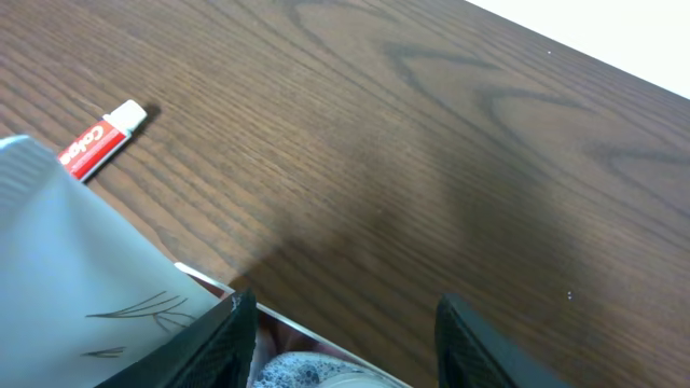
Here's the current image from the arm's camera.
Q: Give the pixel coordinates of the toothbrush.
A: Not in view.
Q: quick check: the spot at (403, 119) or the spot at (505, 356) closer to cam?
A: The spot at (505, 356).
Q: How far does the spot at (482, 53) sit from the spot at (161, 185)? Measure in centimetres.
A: 30.4 cm.
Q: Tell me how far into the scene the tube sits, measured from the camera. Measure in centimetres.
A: 24.2 cm.
